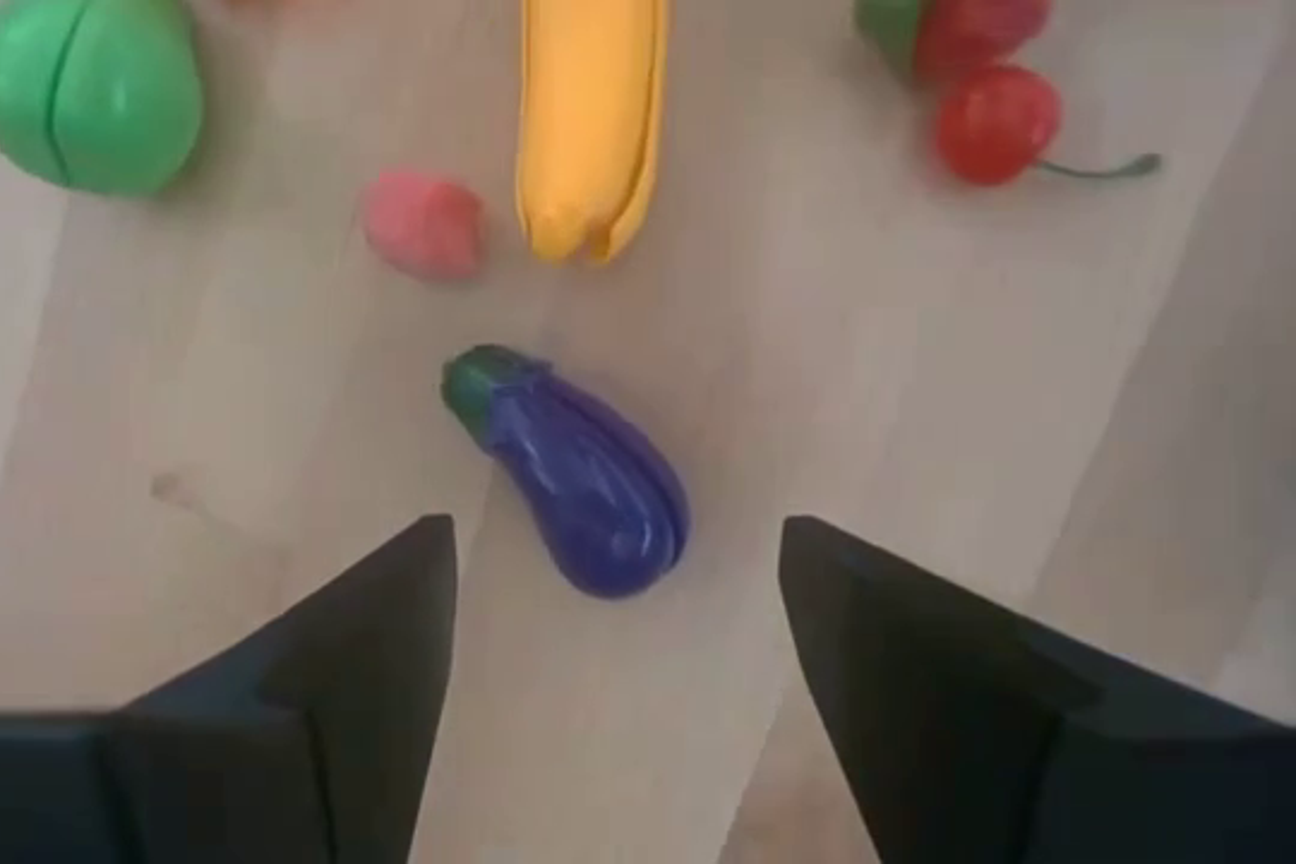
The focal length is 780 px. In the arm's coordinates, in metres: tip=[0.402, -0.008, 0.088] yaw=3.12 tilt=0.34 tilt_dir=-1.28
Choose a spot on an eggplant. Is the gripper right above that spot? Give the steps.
Eggplant: pixel (598, 483)
Going straight down, the gripper lands at: (611, 497)
Error right in the image ~ -0.003 m
Error up in the image ~ 0.003 m
Image right, in the arm's axes = (cos(yaw), sin(yaw)) = (cos(3.12), sin(3.12)) = (-1.000, 0.022)
Image up, in the arm's axes = (-sin(yaw), cos(yaw)) = (-0.022, -1.000)
Move = error right * image right + error up * image up = -0.003 * (-1.000, 0.022) + 0.003 * (-0.022, -1.000) = (0.003, -0.003) m
New position = tip + move = (0.402, -0.008) + (0.003, -0.003) = (0.405, -0.011) m
Distance to move = sqrt(0.003**2 + (-0.003)**2) = 0.004 m
Lined up (within 0.02 m)? 0.004 < 0.02, so yes
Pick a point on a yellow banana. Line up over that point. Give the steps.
Yellow banana: pixel (594, 39)
Going straight down, the gripper lands at: (611, 497)
Error right in the image ~ -0.005 m
Error up in the image ~ 0.102 m
Image right, in the arm's axes = (cos(yaw), sin(yaw)) = (cos(3.12), sin(3.12)) = (-1.000, 0.022)
Image up, in the arm's axes = (-sin(yaw), cos(yaw)) = (-0.022, -1.000)
Move = error right * image right + error up * image up = -0.005 * (-1.000, 0.022) + 0.102 * (-0.022, -1.000) = (0.003, -0.102) m
New position = tip + move = (0.402, -0.008) + (0.003, -0.102) = (0.405, -0.110) m
Distance to move = sqrt(0.003**2 + (-0.102)**2) = 0.102 m
Lined up before moving (within 0.02 m)? 0.102 >= 0.02, so no
